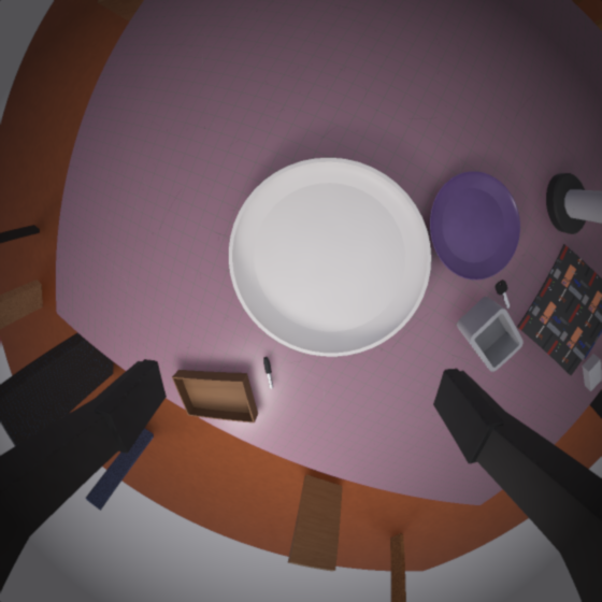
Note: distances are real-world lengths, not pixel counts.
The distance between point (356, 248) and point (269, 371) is 8 inches.
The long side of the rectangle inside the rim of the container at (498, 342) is 3 inches.
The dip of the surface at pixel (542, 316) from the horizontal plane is 28°.
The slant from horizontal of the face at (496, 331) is 1°.
